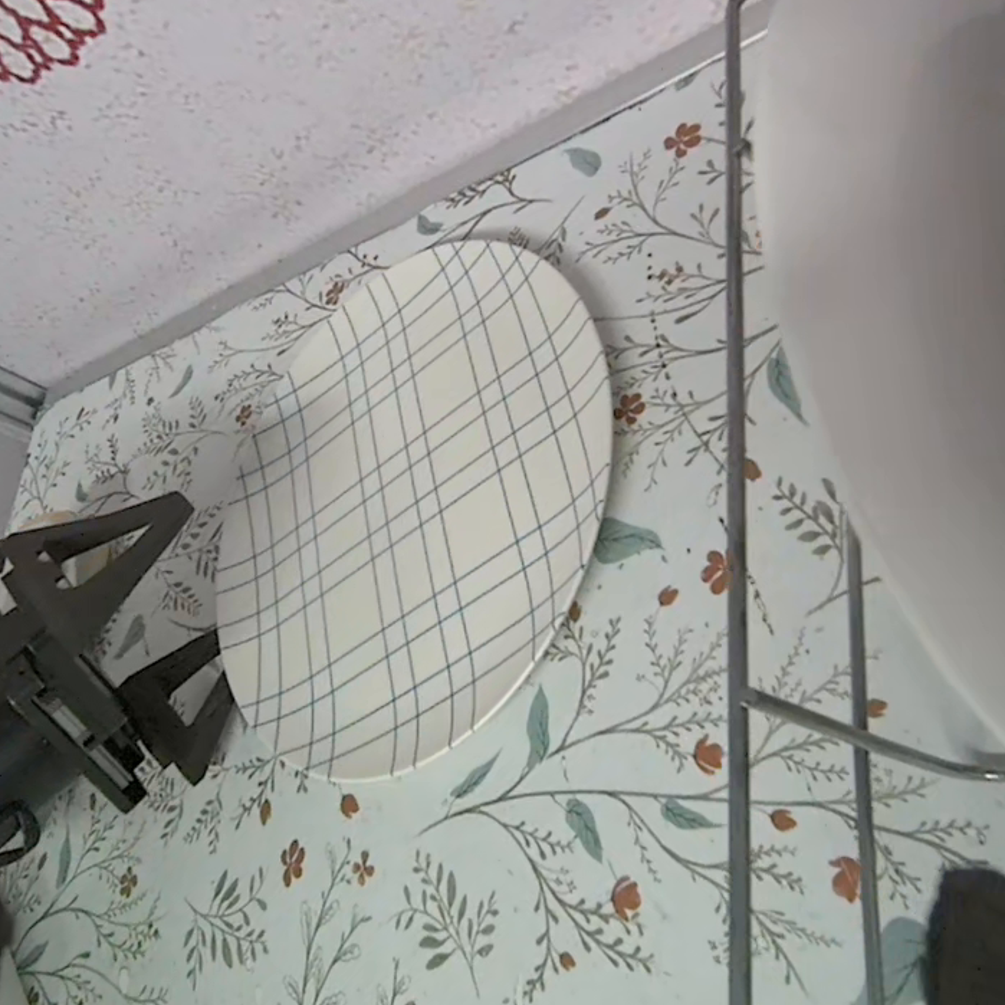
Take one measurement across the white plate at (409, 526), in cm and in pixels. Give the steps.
Actual span ~ 25.9 cm
Opposite edges: (289, 757), (538, 259)
Span in pixels = sqrt((538 - 289)**2 + (757 - 259)**2) = 557 px
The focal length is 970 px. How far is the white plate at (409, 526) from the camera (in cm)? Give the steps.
Depth = focal length * actual span / span in pixels = 970 * 25.9 / 557 = 45.1 cm
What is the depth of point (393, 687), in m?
0.44
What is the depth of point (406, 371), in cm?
51.9
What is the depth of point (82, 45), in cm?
54.6
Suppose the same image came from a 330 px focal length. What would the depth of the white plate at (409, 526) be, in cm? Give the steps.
Depth = focal length * actual span / span in pixels = 330 * 25.9 / 557 = 15.3 cm
